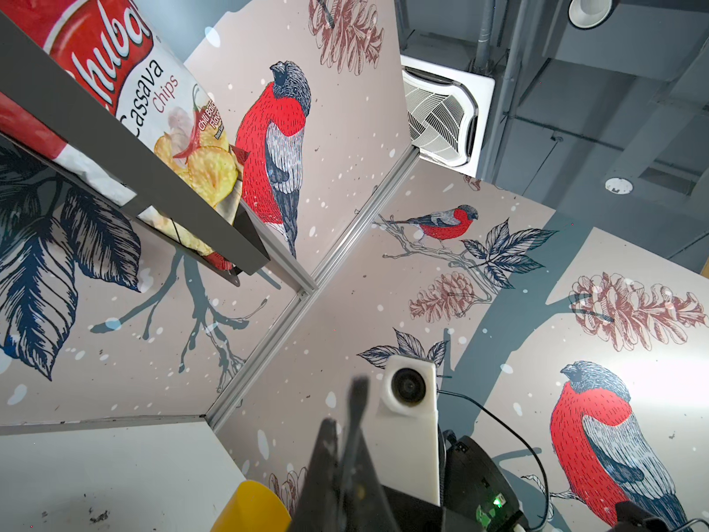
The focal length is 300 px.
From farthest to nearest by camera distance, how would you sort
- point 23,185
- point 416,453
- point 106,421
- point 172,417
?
1. point 172,417
2. point 106,421
3. point 23,185
4. point 416,453

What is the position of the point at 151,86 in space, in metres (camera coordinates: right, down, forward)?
(-0.190, -0.157, 0.264)

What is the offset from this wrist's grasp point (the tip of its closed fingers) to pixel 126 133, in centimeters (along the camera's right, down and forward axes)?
(-16.9, -14.4, 12.3)

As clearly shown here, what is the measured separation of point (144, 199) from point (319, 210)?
51.2cm

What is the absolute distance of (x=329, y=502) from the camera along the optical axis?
64 mm

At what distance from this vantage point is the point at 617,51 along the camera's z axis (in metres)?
1.658

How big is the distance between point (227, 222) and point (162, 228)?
0.217 feet

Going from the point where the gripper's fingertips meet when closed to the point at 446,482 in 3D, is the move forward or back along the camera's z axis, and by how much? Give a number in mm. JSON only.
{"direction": "forward", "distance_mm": 144}

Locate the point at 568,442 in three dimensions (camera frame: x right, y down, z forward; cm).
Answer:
(42.4, 32.7, 62.9)

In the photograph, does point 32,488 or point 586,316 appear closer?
point 32,488

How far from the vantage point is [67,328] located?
414 mm

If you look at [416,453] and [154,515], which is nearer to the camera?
[416,453]

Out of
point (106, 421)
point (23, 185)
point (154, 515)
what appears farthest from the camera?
point (106, 421)

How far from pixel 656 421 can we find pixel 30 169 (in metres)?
1.055

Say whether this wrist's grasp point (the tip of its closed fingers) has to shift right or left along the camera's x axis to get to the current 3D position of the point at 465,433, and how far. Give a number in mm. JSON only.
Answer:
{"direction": "right", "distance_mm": 245}

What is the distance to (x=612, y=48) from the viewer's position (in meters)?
1.661

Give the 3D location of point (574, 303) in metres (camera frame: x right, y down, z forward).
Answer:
(0.494, 0.079, 0.710)

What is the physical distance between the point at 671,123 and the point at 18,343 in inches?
102.57

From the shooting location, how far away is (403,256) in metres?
0.844

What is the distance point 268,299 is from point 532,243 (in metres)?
0.680

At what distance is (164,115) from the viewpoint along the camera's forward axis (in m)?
0.280

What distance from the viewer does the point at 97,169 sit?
223 millimetres

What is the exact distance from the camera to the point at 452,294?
775mm

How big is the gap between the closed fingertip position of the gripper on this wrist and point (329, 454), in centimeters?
1.8

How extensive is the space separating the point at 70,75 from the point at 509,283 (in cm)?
81.6

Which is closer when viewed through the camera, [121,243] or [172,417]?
[121,243]

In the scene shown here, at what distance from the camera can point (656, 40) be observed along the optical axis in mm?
1543
